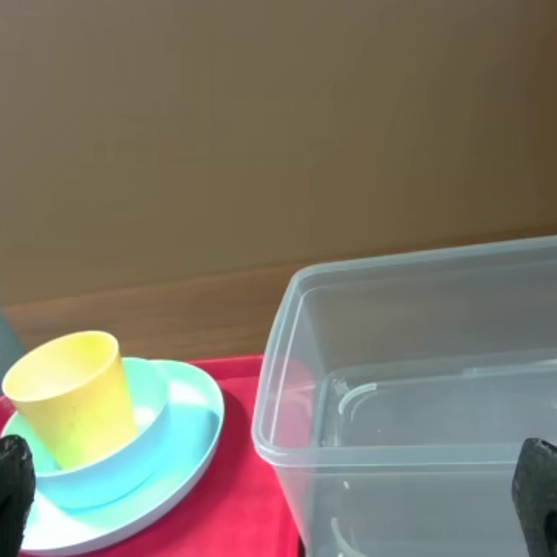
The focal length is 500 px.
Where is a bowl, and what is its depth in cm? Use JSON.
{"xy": [87, 486], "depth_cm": 30.1}
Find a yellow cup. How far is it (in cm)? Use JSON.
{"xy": [67, 392], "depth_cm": 29.7}
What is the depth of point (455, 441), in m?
0.32
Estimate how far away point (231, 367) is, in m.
0.43
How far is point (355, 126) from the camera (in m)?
0.56
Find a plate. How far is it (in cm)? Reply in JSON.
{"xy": [64, 533], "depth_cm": 30.5}
